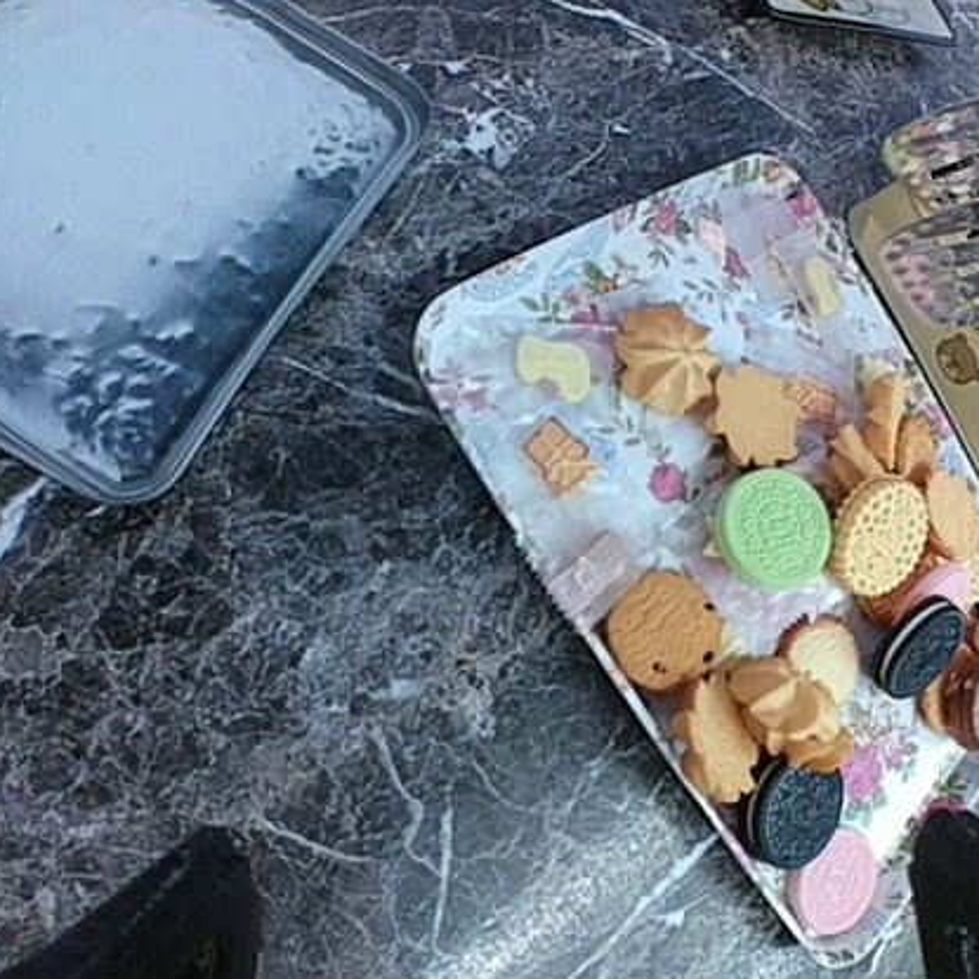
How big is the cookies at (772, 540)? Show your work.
Physical size ≈ 4.5 cm
Edge pixels: (772, 468), (772, 593)
Size in the image = 593 − 468 = 125 px
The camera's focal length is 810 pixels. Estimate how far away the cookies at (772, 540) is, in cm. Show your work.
Depth = focal length × physical size ÷ size in the image = 810 × 4.5 ÷ 125 = 29.2 cm
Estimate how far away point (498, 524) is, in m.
0.261
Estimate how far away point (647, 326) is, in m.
0.288
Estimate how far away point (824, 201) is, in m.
0.380
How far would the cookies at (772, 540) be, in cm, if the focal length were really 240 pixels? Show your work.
Depth = focal length × physical size ÷ size in the image = 240 × 4.5 ÷ 125 = 8.6 cm
